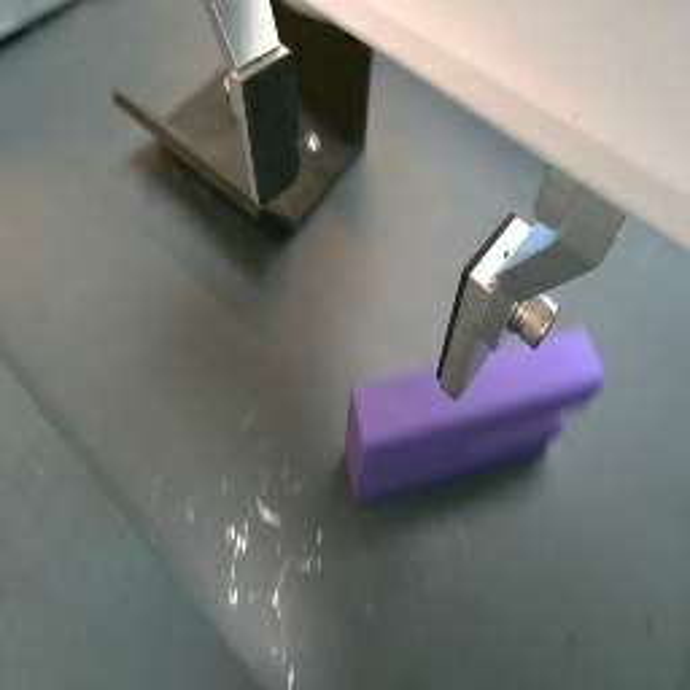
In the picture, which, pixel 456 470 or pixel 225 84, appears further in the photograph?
pixel 225 84

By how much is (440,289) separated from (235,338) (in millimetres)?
119

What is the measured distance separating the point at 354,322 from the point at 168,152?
0.16m

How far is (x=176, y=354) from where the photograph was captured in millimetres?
223

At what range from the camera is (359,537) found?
18.9cm

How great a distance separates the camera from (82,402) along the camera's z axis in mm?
211

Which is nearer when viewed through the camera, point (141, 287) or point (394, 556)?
point (394, 556)

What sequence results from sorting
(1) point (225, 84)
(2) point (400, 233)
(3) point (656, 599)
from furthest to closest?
(1) point (225, 84), (2) point (400, 233), (3) point (656, 599)

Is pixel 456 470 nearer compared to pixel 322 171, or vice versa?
pixel 456 470

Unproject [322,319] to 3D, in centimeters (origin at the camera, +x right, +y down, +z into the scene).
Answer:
(-0.8, -1.1, 23.5)

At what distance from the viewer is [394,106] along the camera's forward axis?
1.029 ft

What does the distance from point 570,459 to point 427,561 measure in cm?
8.4

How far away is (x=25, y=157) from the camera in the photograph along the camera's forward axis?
281 millimetres

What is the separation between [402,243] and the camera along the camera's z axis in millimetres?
259

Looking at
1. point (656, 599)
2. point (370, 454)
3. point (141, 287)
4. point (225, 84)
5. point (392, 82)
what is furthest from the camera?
point (392, 82)

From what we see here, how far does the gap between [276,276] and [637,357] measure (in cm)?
20.6

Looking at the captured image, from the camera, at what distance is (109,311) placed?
23.3 cm

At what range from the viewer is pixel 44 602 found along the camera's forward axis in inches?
5.50

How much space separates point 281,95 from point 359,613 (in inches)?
6.23

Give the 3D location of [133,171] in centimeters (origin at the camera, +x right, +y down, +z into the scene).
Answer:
(-13.6, -8.7, 27.8)

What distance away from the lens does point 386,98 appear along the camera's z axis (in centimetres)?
31.8

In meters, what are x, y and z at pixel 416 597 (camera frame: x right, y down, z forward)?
(0.034, 0.081, 0.179)

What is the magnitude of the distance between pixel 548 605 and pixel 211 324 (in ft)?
0.63
